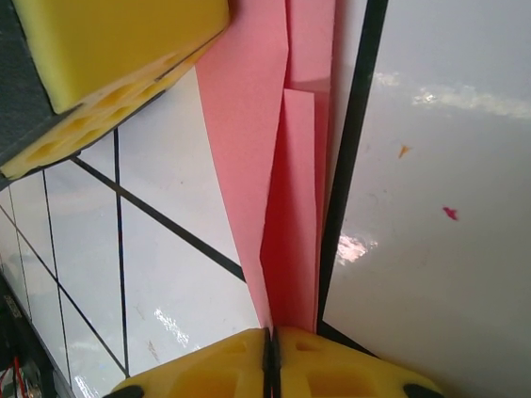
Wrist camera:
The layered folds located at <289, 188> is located 1.6 inches from the end effector's fingertips.
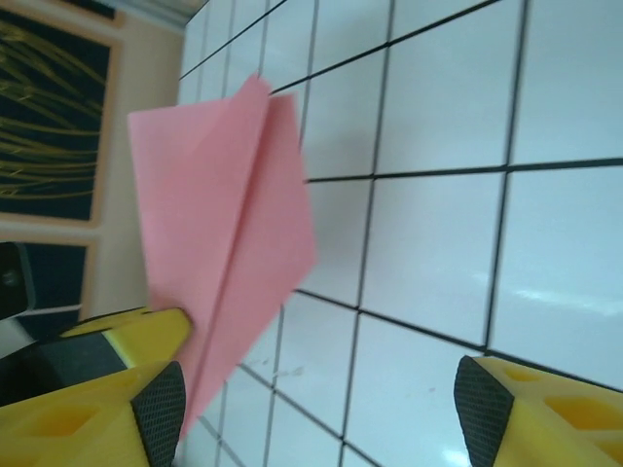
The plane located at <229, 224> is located 4.9 inches from the end effector's fingertips.
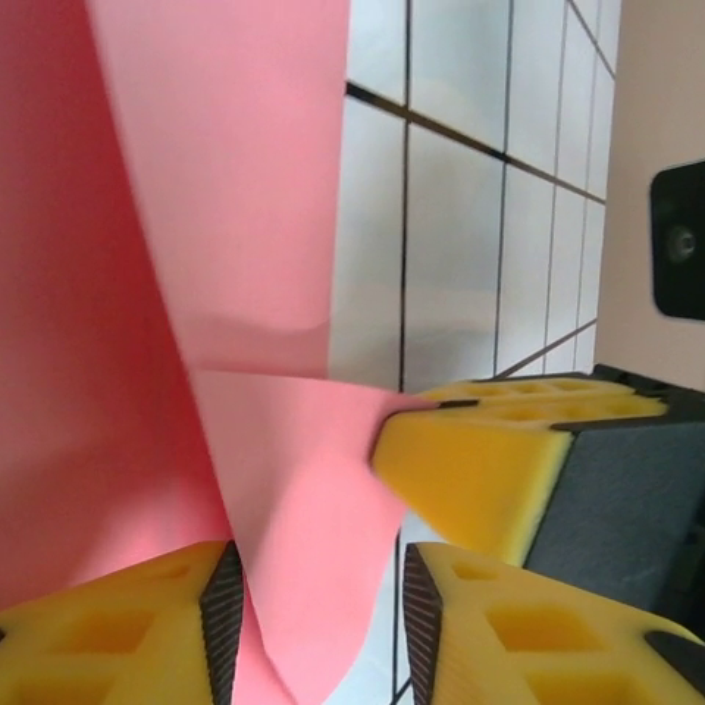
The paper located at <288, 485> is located 1.8 inches from the end effector's fingertips.
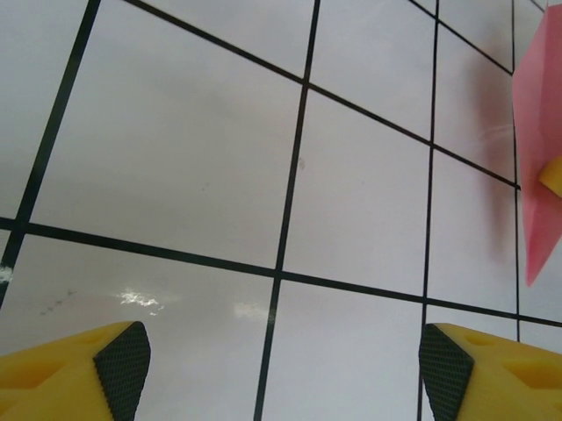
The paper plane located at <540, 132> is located 9.1 inches from the end effector's fingertips.
